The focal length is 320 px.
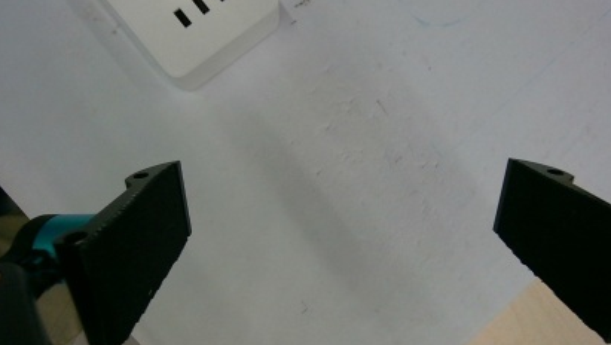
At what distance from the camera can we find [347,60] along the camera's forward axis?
23.6 cm

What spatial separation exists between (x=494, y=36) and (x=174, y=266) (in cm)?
29.2

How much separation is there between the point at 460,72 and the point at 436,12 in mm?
49

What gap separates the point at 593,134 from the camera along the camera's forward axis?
0.25 m

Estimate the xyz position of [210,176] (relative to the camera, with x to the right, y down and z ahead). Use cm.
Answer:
(-6.6, 0.3, 22.5)

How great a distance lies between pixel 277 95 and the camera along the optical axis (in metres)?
0.23

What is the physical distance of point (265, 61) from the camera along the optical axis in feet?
0.76

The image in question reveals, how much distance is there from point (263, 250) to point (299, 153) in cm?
7.2

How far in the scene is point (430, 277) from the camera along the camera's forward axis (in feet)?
0.78

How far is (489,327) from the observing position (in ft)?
0.79

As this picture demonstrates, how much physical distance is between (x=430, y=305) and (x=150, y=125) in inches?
9.35

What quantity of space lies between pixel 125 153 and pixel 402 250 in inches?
8.10

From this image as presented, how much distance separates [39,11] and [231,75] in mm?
132

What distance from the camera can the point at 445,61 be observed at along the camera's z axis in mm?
244

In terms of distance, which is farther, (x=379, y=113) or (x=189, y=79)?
(x=379, y=113)

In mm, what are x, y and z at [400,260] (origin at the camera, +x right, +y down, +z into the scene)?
(70, 65, 235)

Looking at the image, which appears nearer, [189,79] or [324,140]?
[189,79]

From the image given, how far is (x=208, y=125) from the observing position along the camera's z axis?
225mm

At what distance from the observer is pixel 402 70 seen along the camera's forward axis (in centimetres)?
24.0

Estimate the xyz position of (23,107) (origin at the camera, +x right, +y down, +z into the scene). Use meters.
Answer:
(-0.187, -0.043, 0.214)
